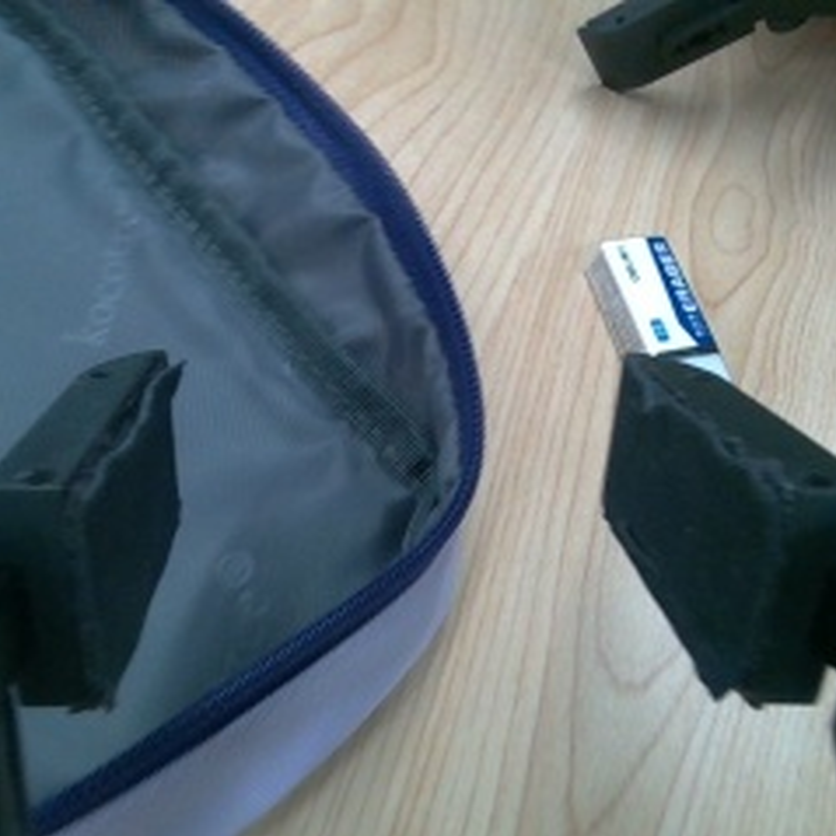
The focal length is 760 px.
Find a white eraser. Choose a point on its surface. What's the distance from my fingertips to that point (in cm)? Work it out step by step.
Where the fingertips would meet: pixel (414, 433), depth ≈ 11.2 cm
White eraser: pixel (655, 306), depth ≈ 17.3 cm
Forward = object depth − fingertip depth = 17.3 − 11.2 = 6.1 cm
Right of the fingertips ≈ 6.1 cm
Down from the fingertips ≈ -2.8 cm
Total distance = √(forward² + right² + down²) = √(6.1² + 6.1² + (-2.8)²) = 9.1 cm
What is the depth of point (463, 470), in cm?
11.9
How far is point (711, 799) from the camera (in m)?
0.140
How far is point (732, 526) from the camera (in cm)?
7.9
